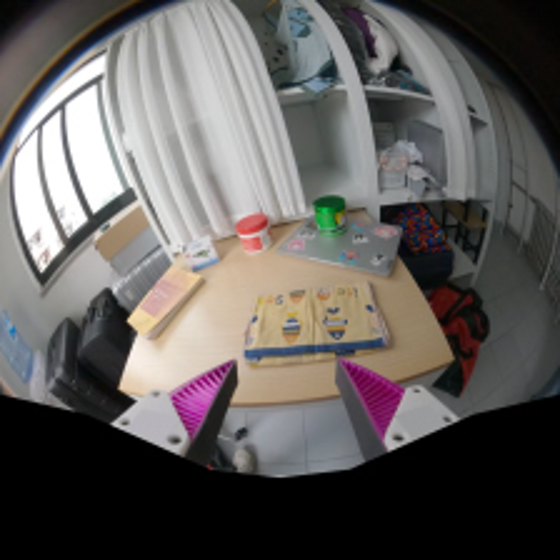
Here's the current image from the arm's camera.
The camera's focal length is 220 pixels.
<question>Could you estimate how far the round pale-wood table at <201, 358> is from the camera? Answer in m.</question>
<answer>0.401 meters.</answer>
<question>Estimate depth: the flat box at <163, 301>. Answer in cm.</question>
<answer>53.8 centimeters.</answer>
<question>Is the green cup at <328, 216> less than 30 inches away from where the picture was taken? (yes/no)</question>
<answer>Yes.</answer>
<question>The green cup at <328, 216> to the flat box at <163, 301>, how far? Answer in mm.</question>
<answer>500 millimeters.</answer>
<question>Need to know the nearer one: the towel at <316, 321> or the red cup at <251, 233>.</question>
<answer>The towel.</answer>
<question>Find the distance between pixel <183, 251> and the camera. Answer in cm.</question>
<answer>61.9 centimeters.</answer>
